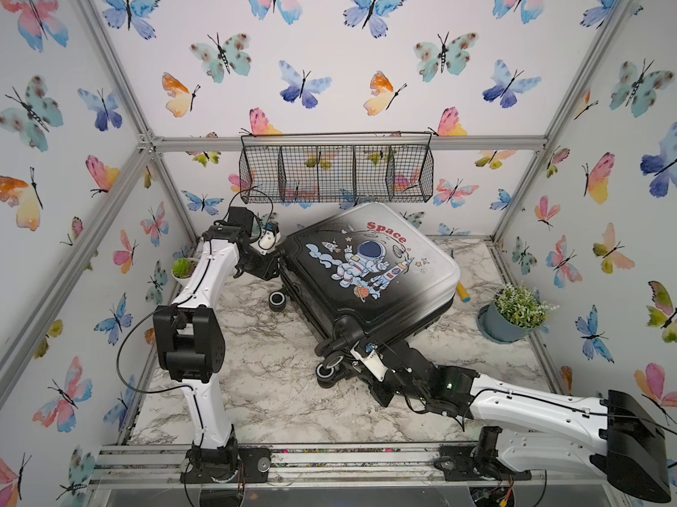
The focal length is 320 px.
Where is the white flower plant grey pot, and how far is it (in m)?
(516, 310), 0.846 m
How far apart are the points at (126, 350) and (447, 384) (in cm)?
53.2
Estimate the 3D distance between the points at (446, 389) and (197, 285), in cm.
47.5
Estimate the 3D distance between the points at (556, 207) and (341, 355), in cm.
78.4
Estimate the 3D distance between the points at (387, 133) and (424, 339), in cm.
63.5
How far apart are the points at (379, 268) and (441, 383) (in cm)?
34.1
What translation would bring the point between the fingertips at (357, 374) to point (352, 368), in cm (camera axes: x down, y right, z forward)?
-1.8, -1.2, -0.4
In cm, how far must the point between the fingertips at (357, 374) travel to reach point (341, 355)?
9.3
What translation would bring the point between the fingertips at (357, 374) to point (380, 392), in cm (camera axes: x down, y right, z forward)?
0.5, 4.1, -9.7
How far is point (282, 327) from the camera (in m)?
0.990
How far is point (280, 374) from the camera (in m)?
0.897
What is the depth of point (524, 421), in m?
0.498
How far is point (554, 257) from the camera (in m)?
0.957
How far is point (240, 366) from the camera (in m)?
0.910
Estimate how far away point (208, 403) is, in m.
0.575
